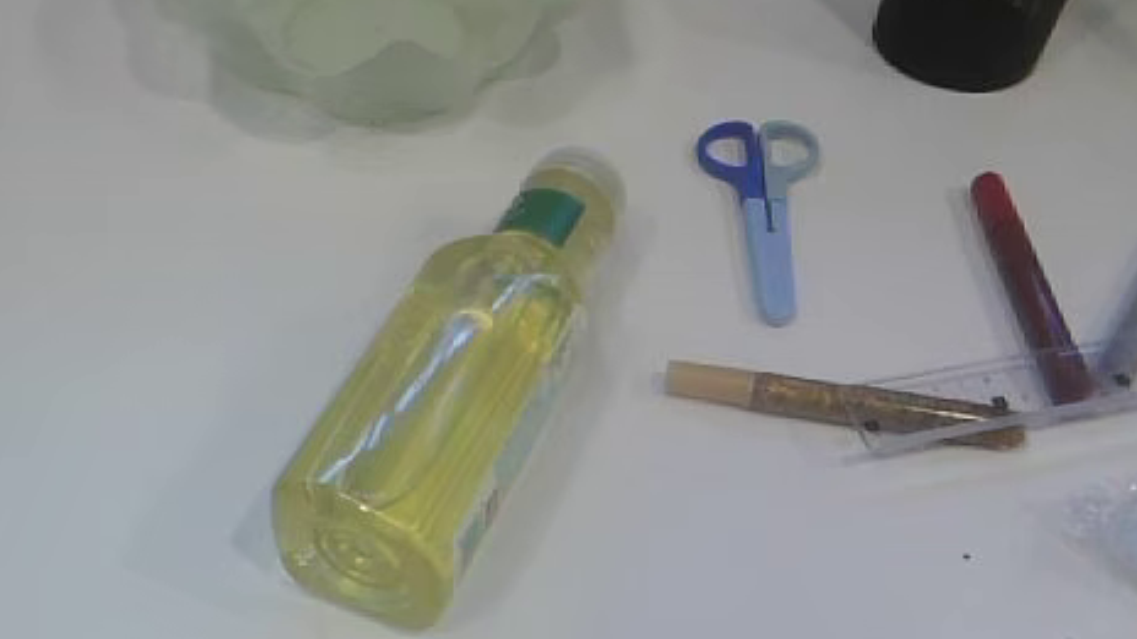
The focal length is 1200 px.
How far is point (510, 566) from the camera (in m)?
0.41
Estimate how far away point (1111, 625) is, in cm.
40.0
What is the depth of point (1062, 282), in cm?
49.7
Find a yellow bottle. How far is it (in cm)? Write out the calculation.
Position in the image: (439, 419)
Opposite edges: (375, 334), (542, 422)
Size in pixels = √((542 - 375)² + (422 - 334)²) = 189 px
Real size ≈ 6.4 cm
Depth = focal length · real size / size in pixels = 1200 · 6.4 / 189 = 40.6 cm
